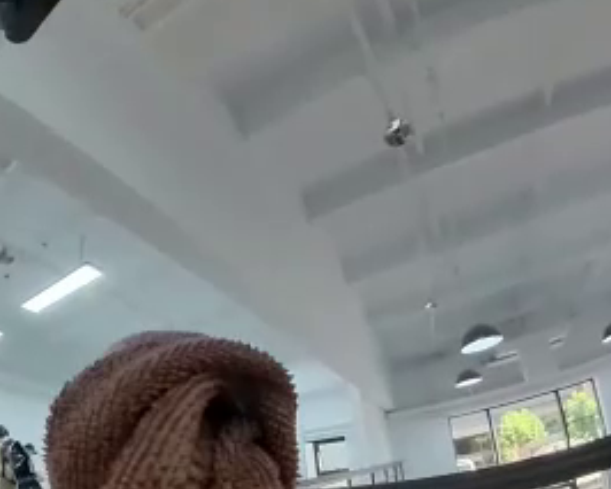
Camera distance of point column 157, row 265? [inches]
Depth: 167 in.
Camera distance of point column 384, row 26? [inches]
Depth: 102 in.
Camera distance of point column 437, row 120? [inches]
Depth: 135 in.
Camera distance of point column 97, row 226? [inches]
Depth: 134 in.
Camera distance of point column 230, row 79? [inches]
Depth: 104 in.
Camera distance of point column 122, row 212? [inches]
Depth: 58 in.
